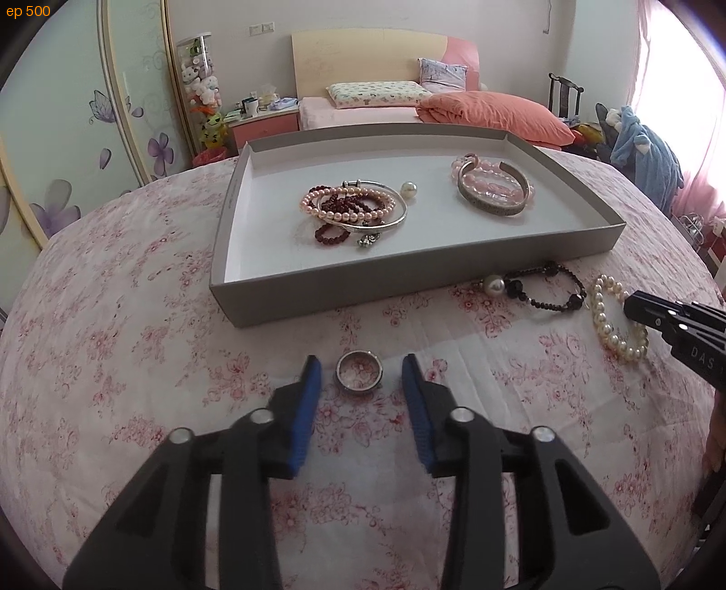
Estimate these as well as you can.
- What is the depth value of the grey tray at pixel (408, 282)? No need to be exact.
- About 15 cm.
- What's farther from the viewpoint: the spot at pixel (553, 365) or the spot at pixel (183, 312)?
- The spot at pixel (183, 312).
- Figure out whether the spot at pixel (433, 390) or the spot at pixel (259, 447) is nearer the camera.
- The spot at pixel (259, 447).
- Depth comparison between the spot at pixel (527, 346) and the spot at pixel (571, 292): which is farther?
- The spot at pixel (571, 292).
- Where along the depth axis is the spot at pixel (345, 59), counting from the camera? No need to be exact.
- About 146 cm.
